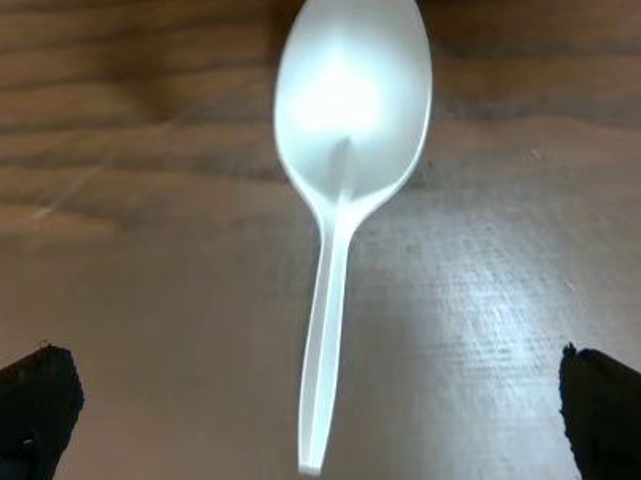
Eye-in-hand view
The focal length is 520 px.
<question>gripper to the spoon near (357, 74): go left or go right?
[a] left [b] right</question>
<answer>[b]</answer>
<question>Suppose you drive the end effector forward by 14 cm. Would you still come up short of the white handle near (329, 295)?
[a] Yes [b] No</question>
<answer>[b]</answer>
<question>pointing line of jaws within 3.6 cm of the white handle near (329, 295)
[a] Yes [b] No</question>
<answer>[a]</answer>
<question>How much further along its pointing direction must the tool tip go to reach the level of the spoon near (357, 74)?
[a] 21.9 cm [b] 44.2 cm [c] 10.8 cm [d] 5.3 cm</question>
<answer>[d]</answer>
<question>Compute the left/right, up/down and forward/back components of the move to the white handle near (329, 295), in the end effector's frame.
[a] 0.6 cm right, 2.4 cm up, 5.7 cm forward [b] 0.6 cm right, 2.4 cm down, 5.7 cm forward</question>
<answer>[b]</answer>
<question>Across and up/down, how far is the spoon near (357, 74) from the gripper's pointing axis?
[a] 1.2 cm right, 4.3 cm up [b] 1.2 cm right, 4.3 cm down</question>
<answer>[a]</answer>
